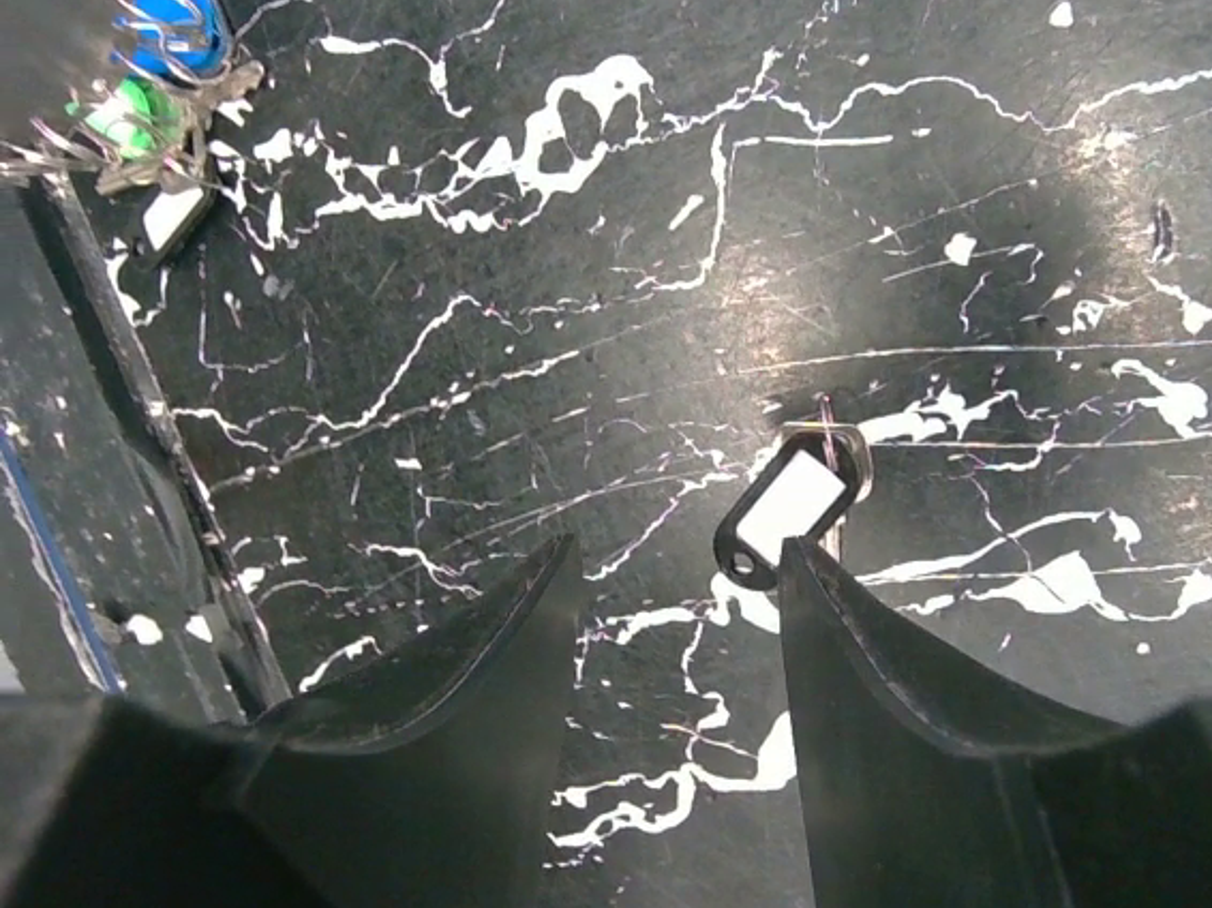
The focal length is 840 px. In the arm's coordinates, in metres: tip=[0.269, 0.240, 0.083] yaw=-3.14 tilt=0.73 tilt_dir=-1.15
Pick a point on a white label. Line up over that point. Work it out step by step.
White label: pixel (801, 495)
Going straight down, the gripper lands at: (771, 474)
Offset right in the image ≈ 0.008 m
Offset up in the image ≈ -0.005 m
Image right, in the arm's axes = (cos(yaw), sin(yaw)) = (cos(-3.14), sin(-3.14)) = (-1.000, -0.002)
Image up, in the arm's axes = (-sin(yaw), cos(yaw)) = (0.002, -1.000)
Move = offset right × image right + offset up × image up = 0.008 × (-1.000, -0.002) + (-0.005) × (0.002, -1.000) = (-0.008, 0.005) m
Target = tip + move = (0.269, 0.240) + (-0.008, 0.005) = (0.261, 0.245) m
Length of the move = √((-0.008)² + 0.005²) = 0.009 m
Lined up before the move (within 0.02 m)? 0.009 < 0.02, so yes
